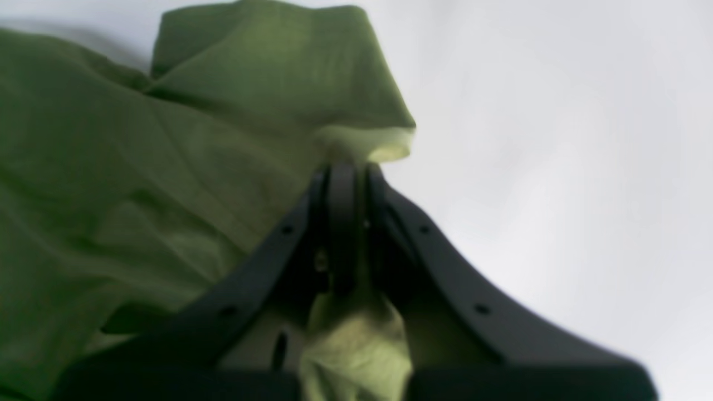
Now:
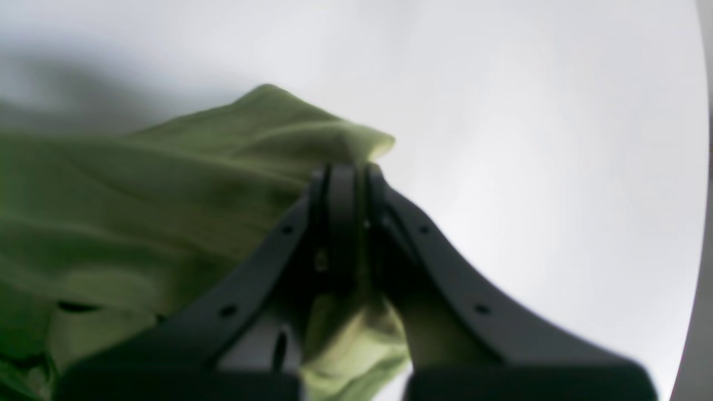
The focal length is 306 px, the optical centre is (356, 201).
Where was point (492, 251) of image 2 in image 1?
[583, 299]
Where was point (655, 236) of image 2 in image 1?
out of view
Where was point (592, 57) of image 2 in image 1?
out of view
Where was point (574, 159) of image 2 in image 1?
[696, 189]
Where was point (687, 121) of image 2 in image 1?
out of view
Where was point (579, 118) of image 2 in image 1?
[705, 139]
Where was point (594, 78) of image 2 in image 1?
out of view
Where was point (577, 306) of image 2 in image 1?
[686, 374]
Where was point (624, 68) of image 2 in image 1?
out of view
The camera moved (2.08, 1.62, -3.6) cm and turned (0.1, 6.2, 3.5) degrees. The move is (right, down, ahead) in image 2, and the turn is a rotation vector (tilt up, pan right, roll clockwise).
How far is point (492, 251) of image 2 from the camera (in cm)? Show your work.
Match in image 1: (583, 299)
Lens distortion: small
With the camera's turn undone = (583, 299) rotated by (-0.1, -6.2, -3.5) degrees = (540, 281)
Disparity in x = 540 − 492 = 48 px
Pixels from centre = 540 − 356 = 184 px
Depth = (focal length × move right − pixels from centre × move ahead) / disparity = (306 × 2.08 − 184 × (-3.6)) / 48 = (636.48 − (-662.4)) / 48 = 1298.88 / 48 = 27.1 cm
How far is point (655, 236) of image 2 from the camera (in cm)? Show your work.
Match in image 1: out of view, so can't triangulate
Estimated depth ≈ 29.3 cm
